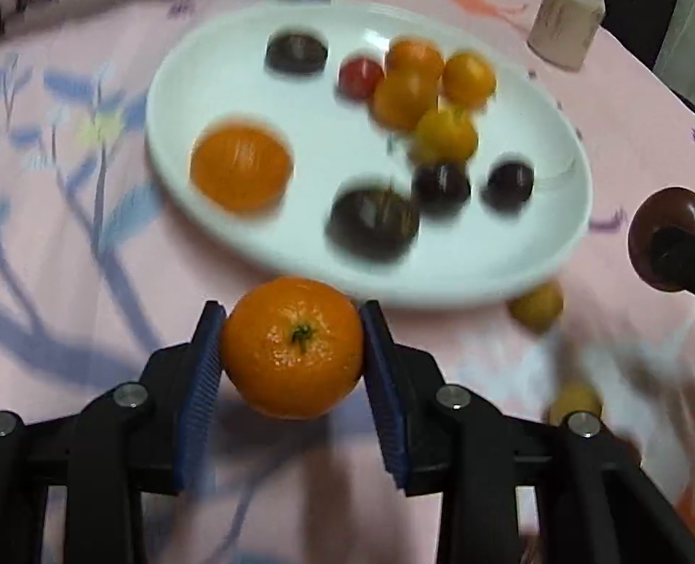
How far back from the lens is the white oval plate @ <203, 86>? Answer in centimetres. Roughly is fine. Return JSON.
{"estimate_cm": 23}
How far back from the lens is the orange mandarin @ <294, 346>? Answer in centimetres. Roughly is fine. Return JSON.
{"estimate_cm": 10}
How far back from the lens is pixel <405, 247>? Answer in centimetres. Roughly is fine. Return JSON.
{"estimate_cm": 19}
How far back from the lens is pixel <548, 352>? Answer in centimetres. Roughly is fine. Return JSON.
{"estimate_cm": 20}
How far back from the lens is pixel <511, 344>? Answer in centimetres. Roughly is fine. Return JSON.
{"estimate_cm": 20}
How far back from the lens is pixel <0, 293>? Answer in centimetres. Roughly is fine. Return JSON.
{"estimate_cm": 16}
